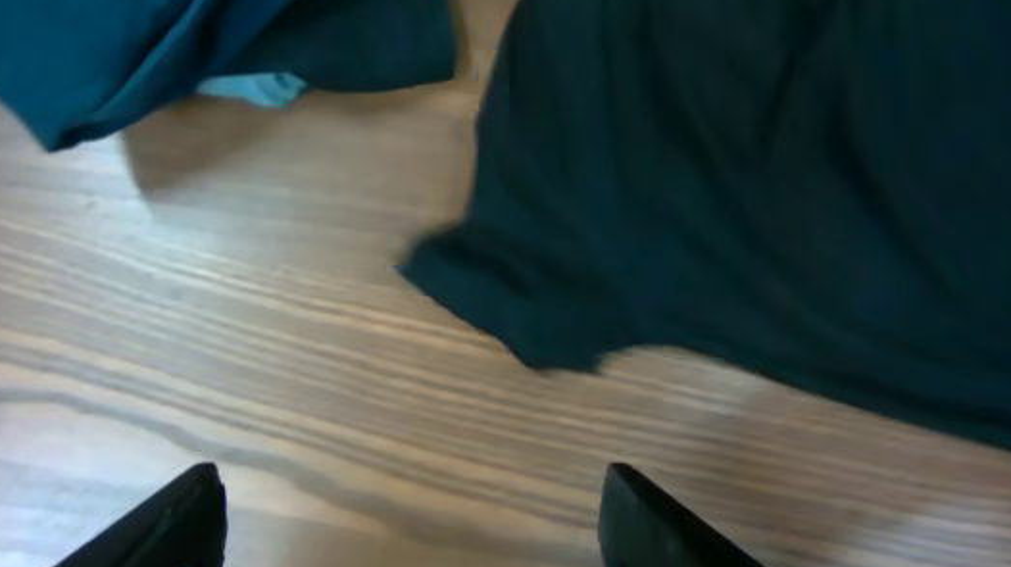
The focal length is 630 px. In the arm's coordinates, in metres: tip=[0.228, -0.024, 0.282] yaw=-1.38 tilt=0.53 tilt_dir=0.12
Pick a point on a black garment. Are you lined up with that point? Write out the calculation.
Black garment: at (752, 204)
Where the gripper would land: (398, 361)
Offset right in the picture ≈ 0.220 m
Offset up in the picture ≈ 0.099 m
Picture right, in the arm's axes = (cos(yaw), sin(yaw)) = (cos(-1.38), sin(-1.38)) = (0.190, -0.982)
Picture up, in the arm's axes = (-sin(yaw), cos(yaw)) = (0.982, 0.190)
Move = offset right · picture right + offset up · picture up = 0.220 · (0.190, -0.982) + 0.099 · (0.982, 0.190) = (0.139, -0.197) m
Goal = tip + move = (0.228, -0.024) + (0.139, -0.197) = (0.367, -0.221) m
Length of the move = √(0.139² + (-0.197)²) = 0.241 m
Lined up (within 0.02 m)? 0.241 ≥ 0.02, so no
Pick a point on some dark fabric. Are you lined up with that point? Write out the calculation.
Dark fabric: at (91, 16)
Where the gripper would land: (398, 361)
Offset right in the picture ≈ -0.141 m
Offset up in the picture ≈ 0.162 m
Picture right, in the arm's axes = (cos(yaw), sin(yaw)) = (cos(-1.38), sin(-1.38)) = (0.190, -0.982)
Picture up, in the arm's axes = (-sin(yaw), cos(yaw)) = (0.982, 0.190)
Move = offset right · picture right + offset up · picture up = -0.141 · (0.190, -0.982) + 0.162 · (0.982, 0.190) = (0.132, 0.169) m
Goal = tip + move = (0.228, -0.024) + (0.132, 0.169) = (0.360, 0.145) m
Length of the move = √(0.132² + 0.169²) = 0.214 m
Lined up (within 0.02 m)? 0.214 ≥ 0.02, so no
